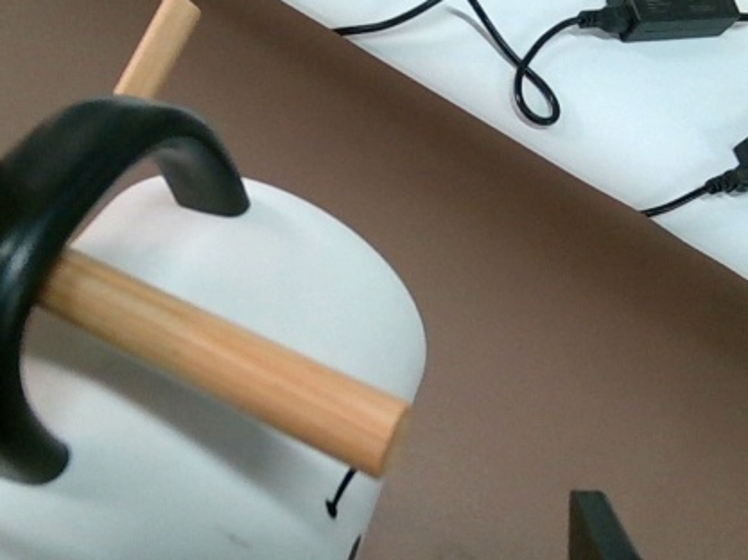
Query: I need to point straight at the cup at <201, 420>. How much left/right, how much up/down in cm? Round it.
Result: left by 3cm, up by 4cm
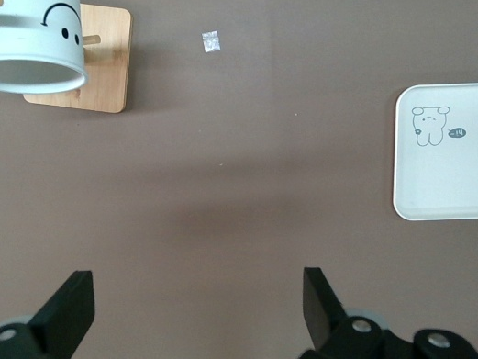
Query: I need to point straight at the cup at <23, 24>. How much left/right, how much up/down in cm? Round it.
Result: left by 14cm, up by 14cm
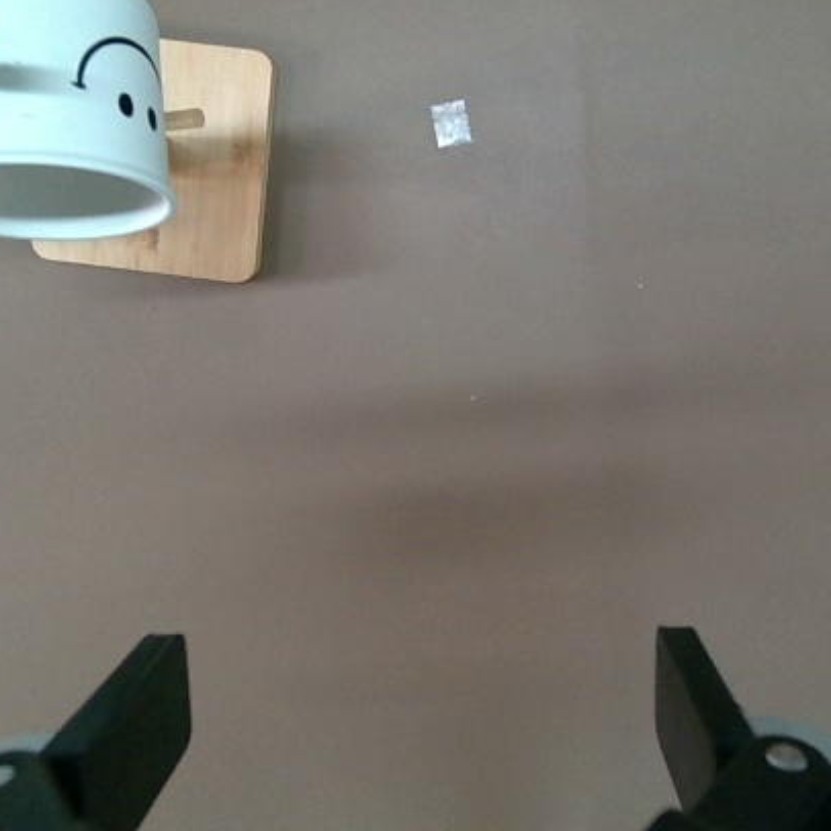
Query: I need to point straight at the cup at <31, 74>. How much left/right, how much up/down in cm? Round it.
Result: left by 14cm, up by 15cm
